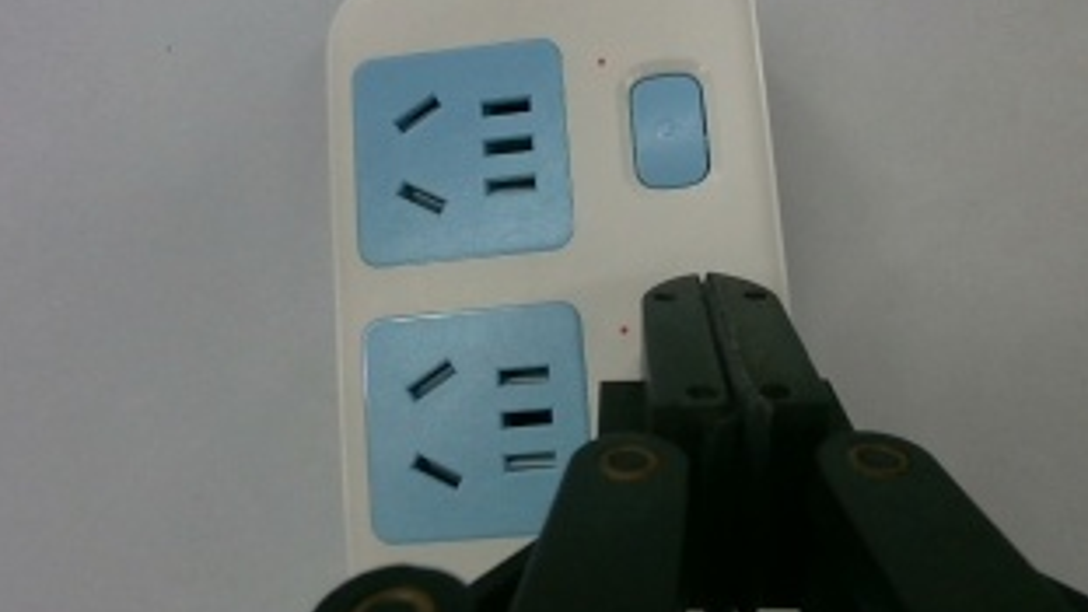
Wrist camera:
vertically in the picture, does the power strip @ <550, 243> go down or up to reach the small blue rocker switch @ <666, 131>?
Up.
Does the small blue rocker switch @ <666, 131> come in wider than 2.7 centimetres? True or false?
False.
